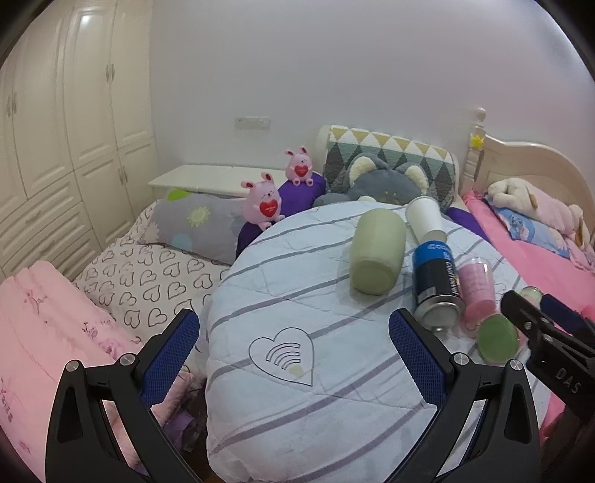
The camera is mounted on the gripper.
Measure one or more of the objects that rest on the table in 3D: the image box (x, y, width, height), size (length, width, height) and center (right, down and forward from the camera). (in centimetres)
- green round lid: [350, 260, 46, 35]; [5.6, 0.8, 4.6]; [8.9, 4.7, 26.1] cm

